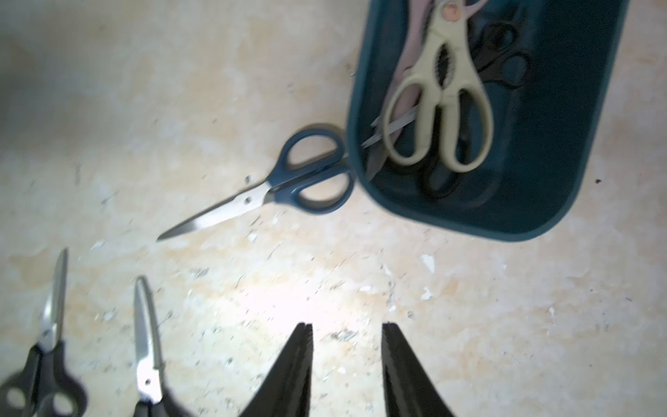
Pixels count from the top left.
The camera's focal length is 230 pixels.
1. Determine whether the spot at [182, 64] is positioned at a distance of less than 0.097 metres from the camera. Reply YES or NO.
NO
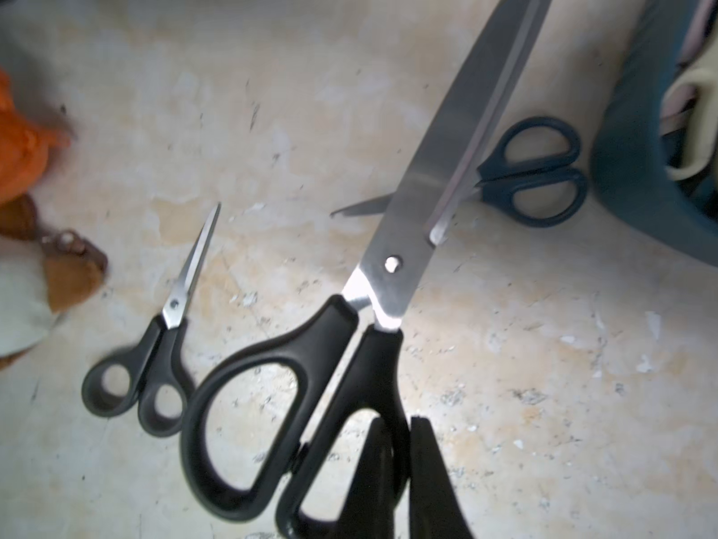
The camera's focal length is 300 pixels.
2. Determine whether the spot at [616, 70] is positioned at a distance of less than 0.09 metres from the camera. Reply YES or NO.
NO
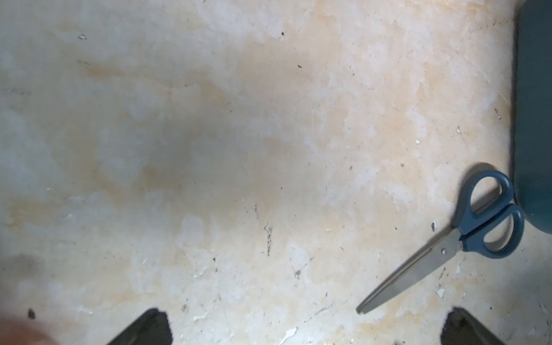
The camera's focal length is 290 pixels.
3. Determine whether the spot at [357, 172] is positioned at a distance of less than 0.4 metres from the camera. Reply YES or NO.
YES
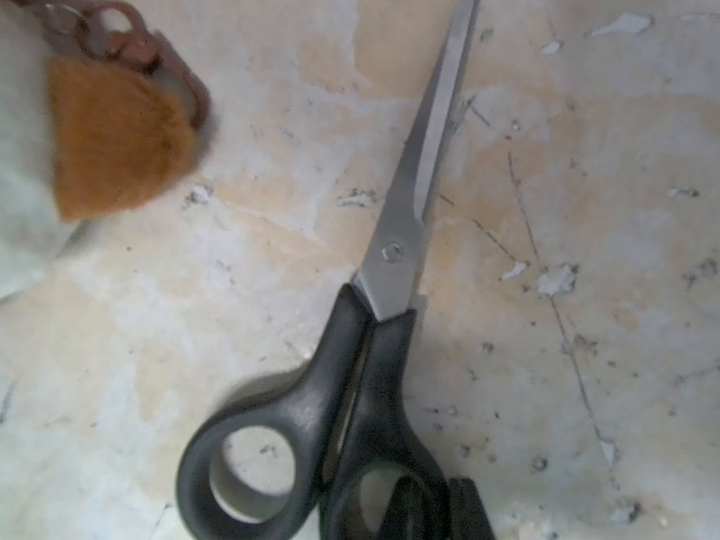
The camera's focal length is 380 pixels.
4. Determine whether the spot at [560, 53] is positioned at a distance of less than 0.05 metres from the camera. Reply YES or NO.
NO
